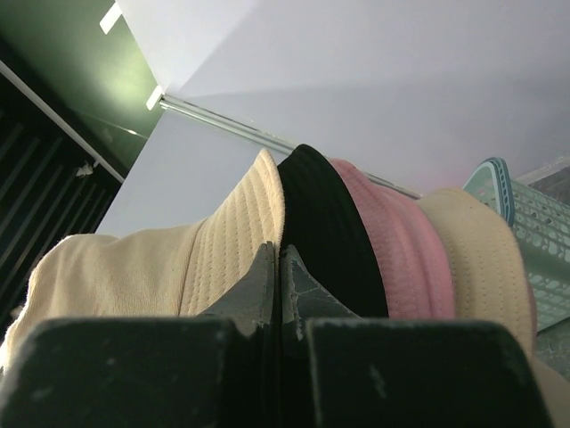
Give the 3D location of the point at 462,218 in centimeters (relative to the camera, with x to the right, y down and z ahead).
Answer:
(10.5, 0.2, 20.4)

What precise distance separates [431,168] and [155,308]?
0.789 meters

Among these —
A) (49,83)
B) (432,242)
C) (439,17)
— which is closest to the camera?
(432,242)

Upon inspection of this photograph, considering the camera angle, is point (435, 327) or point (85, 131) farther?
point (85, 131)

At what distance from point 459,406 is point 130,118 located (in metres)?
1.904

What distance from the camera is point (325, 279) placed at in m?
0.152

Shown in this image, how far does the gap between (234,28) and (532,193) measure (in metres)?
0.571

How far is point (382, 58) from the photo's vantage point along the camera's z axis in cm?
57.1

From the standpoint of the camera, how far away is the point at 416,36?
50.5cm

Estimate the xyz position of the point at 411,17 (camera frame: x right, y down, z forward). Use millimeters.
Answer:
(177, -275, 480)

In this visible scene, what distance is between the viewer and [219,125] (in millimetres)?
1030

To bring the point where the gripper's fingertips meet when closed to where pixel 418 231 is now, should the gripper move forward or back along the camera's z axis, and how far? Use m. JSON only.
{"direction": "forward", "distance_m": 0.035}

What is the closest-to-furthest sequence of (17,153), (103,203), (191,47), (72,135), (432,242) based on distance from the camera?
(432,242) → (191,47) → (17,153) → (72,135) → (103,203)

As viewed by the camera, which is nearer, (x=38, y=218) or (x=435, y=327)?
(x=435, y=327)

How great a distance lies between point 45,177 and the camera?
2155 mm

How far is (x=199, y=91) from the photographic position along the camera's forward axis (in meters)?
0.941

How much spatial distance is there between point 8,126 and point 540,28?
86.97 inches

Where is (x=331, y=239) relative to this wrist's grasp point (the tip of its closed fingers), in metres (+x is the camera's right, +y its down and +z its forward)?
(0.024, -0.005, 0.014)

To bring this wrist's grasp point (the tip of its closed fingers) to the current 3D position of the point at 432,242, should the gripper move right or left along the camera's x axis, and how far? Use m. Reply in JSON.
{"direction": "right", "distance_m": 0.077}

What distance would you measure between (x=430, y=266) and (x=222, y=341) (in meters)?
0.158

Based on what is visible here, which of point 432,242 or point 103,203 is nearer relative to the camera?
point 432,242

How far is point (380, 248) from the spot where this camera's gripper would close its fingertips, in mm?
56

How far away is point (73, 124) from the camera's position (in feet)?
6.596

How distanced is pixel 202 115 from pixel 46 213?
6.113ft

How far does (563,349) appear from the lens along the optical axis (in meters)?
0.477

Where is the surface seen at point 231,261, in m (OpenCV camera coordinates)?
(-0.027, 0.023, 0.172)

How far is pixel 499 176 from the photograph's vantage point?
48.0cm
